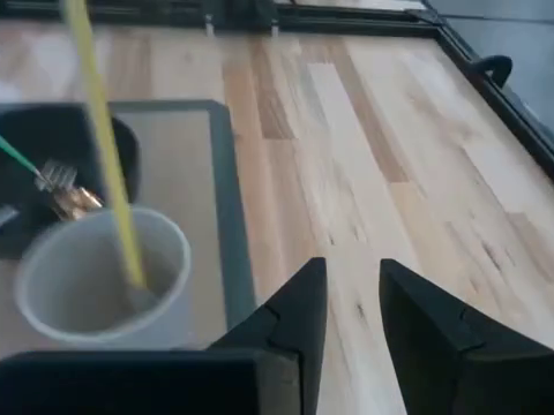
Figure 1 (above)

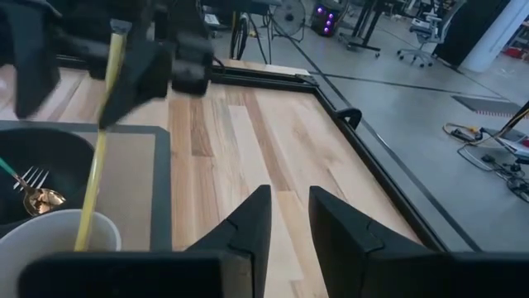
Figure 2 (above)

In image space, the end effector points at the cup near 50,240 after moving down.
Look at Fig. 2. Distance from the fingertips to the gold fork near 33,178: 37.2 centimeters.
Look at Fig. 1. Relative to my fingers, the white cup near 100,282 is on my left.
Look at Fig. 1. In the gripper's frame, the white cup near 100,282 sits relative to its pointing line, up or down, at 7.2 centimeters down.
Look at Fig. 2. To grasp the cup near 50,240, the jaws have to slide left.
